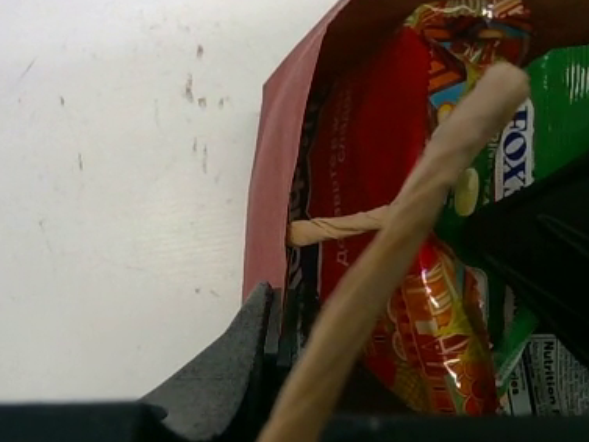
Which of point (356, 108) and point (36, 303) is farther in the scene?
point (36, 303)

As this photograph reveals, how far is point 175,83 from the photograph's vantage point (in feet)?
1.46

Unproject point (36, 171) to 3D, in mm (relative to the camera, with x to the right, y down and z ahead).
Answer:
(-187, -36, 448)

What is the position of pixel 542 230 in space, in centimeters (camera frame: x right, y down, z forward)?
(7.2, 0.3, 17.4)

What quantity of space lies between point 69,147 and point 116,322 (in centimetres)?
13.2

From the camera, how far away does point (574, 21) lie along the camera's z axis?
21.2 cm

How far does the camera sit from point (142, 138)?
441mm

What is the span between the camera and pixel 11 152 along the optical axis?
453mm

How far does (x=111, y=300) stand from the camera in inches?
16.91

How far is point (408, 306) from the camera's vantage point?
17.4 centimetres

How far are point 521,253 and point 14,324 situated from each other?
373mm

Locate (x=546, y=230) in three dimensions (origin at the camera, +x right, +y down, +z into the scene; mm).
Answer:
(73, 3, 173)

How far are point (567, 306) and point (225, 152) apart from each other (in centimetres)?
30.3

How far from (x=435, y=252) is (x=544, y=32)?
4.03 inches

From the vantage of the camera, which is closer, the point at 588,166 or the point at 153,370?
the point at 588,166

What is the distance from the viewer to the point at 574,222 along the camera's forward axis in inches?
6.47

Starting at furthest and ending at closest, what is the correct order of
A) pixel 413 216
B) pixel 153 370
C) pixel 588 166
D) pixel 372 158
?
pixel 153 370 → pixel 372 158 → pixel 588 166 → pixel 413 216

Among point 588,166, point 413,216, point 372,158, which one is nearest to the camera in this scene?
point 413,216

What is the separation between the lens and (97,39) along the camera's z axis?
455mm

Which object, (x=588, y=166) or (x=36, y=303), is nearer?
(x=588, y=166)

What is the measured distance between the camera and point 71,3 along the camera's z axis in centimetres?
46.2

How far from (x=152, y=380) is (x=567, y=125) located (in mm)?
322

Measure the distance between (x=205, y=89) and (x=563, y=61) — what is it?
29.2 centimetres
